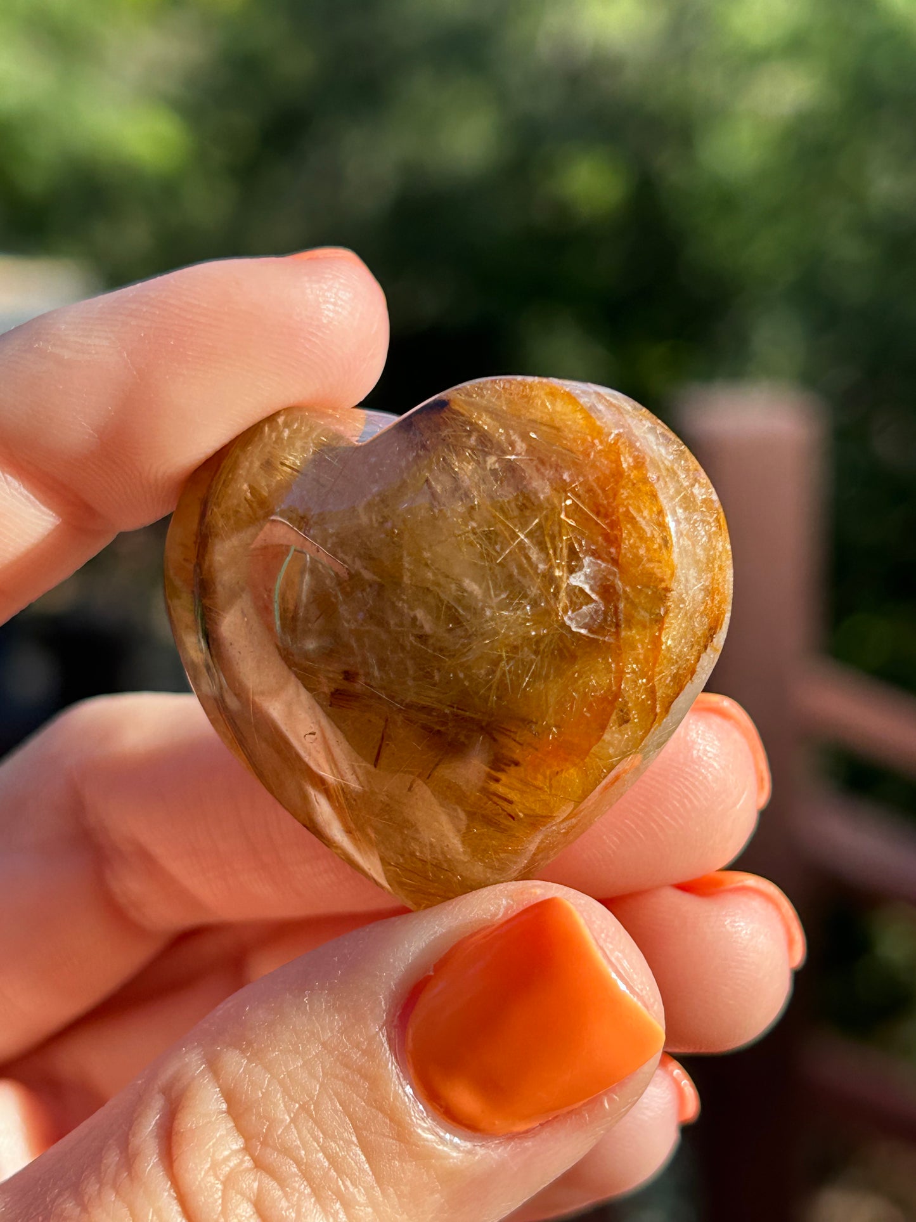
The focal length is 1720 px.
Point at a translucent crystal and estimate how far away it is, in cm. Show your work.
Position in the image: (449, 617)
Edge pixels: (191, 676), (728, 559)
Size in the image = √((728 - 191)² + (676 - 559)²) = 550 px
Actual size ≈ 3.7 cm
Depth = focal length · actual size / size in the image = 1720 · 3.7 / 550 = 11.6 cm
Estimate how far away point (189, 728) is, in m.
0.156
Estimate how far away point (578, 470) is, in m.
0.114
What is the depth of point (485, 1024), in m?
0.112
